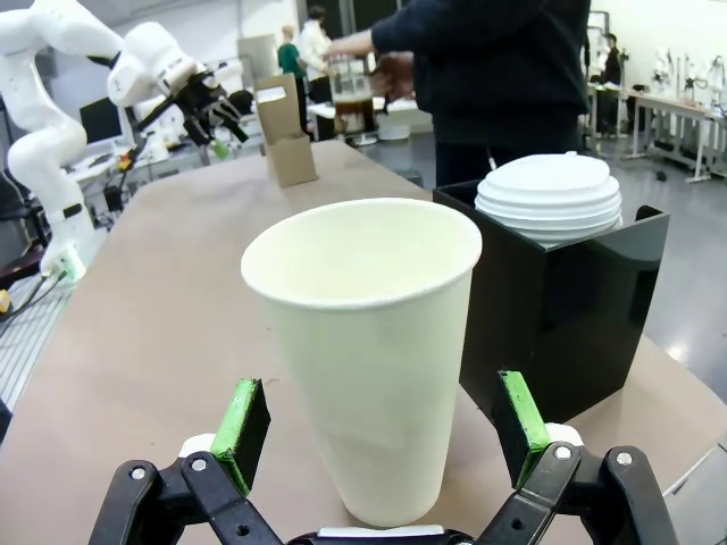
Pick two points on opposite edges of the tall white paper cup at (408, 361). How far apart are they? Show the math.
Actual span ≈ 12.2 cm
Endpoints: (338, 203), (447, 448)
Apparent span = √((447 - 338)² + (448 - 203)²) = 268 px
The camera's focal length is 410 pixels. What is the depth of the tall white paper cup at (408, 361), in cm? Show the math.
Depth = focal length · actual span / apparent span = 410 · 12.2 / 268 = 18.7 cm
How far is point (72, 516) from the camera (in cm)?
21.0
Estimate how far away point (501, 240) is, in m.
0.203
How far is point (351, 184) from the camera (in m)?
0.770
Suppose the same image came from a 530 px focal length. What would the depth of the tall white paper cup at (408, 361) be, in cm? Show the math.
Depth = focal length · actual span / apparent span = 530 · 12.2 / 268 = 24.1 cm
